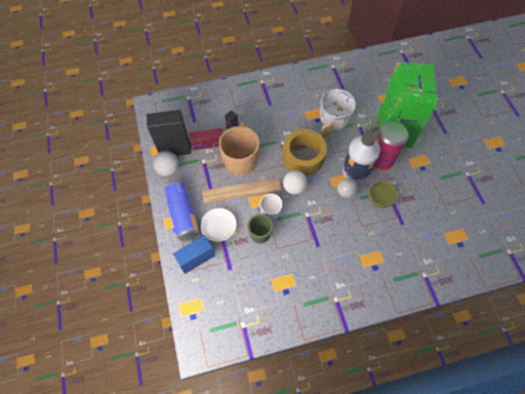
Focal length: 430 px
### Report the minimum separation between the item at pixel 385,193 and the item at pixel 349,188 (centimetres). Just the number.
3.1

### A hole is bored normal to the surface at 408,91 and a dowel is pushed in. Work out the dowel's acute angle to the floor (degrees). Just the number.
90

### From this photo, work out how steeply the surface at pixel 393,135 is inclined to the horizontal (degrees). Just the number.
1

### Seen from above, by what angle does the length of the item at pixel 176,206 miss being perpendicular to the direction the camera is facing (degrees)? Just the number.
72

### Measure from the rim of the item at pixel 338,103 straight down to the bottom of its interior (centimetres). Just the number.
5.7

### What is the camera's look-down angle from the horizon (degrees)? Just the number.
64

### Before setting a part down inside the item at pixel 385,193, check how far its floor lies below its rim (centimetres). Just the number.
1.1

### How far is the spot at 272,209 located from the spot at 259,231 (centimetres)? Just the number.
6.1

